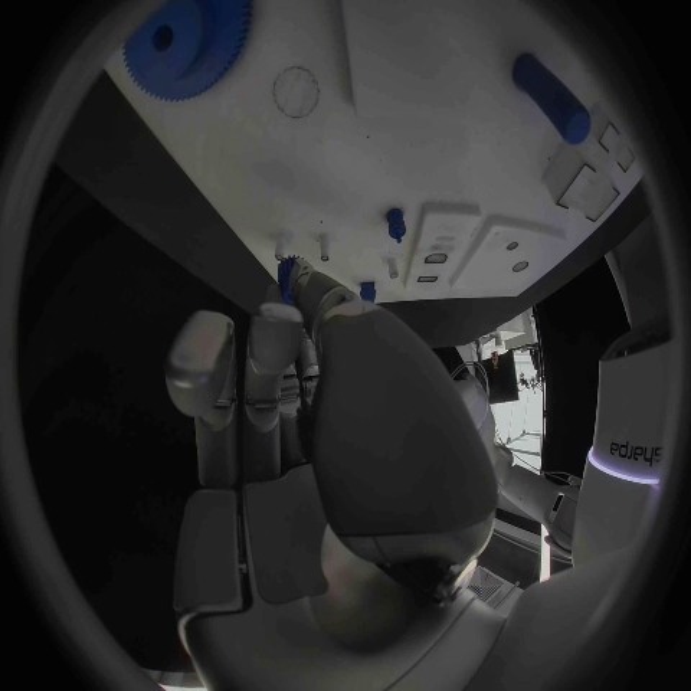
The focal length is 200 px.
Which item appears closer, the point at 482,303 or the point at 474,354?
the point at 482,303

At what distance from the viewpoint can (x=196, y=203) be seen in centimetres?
11.3

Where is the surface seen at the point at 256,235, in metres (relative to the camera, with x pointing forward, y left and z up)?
(0.156, 0.074, 0.079)

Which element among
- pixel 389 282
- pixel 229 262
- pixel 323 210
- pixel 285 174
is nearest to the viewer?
pixel 285 174

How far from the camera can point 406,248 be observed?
0.179 meters

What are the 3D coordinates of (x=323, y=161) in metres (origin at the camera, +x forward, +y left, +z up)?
(0.101, 0.010, 0.092)

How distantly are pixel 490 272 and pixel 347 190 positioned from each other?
0.647 ft

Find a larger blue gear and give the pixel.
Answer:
(189, 39)

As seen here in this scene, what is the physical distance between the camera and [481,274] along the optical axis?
19.9 centimetres

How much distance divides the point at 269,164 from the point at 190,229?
9.8cm

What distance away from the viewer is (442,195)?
0.388 ft

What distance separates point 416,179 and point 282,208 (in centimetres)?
10.0

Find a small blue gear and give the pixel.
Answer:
(288, 271)

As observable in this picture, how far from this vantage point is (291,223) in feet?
0.487

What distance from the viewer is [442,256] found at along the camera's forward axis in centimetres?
17.6

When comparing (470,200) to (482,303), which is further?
(482,303)

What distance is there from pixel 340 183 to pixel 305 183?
2.4 cm

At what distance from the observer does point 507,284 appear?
8.52 inches

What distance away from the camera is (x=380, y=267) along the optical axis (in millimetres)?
212
